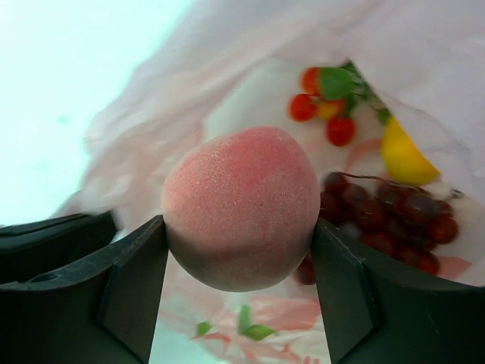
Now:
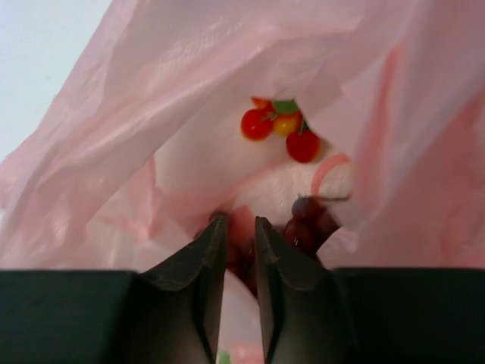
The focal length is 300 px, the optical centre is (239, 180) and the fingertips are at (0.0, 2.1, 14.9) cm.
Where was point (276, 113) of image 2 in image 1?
[321, 99]
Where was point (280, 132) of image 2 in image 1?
[322, 116]
